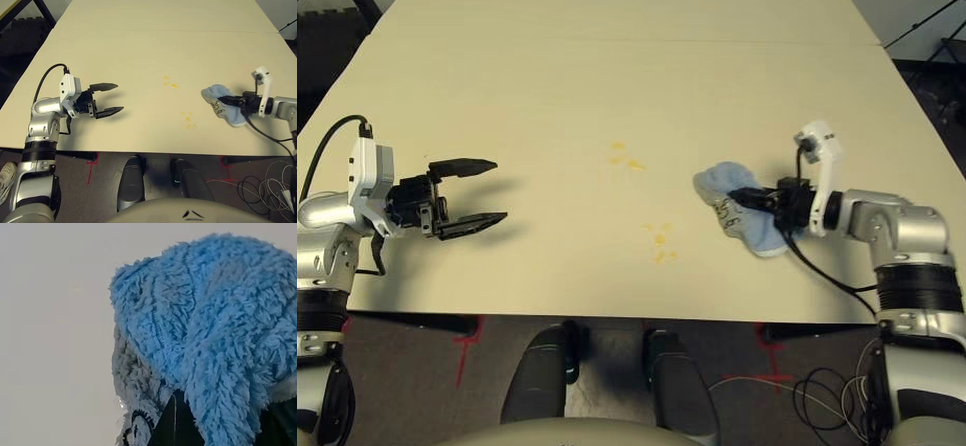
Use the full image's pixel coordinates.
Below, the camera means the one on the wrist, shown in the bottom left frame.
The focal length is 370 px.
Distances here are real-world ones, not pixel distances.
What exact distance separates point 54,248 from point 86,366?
7.1cm

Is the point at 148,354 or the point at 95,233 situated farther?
the point at 95,233

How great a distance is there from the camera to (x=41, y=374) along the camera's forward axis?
19.2 centimetres

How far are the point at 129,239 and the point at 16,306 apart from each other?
0.238 ft

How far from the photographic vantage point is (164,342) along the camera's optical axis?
11.7 cm

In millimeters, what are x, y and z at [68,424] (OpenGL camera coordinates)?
(-38, -43, -177)

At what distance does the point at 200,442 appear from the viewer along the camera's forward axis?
8.8cm

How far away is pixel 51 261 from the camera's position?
0.21 metres

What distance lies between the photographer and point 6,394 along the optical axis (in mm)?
197

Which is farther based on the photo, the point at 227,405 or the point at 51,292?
the point at 51,292

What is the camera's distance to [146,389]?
125mm

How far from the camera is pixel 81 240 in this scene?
0.21 metres

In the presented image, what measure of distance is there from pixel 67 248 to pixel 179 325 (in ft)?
0.37

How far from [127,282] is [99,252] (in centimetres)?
7.3

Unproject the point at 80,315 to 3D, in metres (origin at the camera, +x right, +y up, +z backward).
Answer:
(-0.034, 0.009, -0.193)

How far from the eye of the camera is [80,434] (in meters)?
0.17
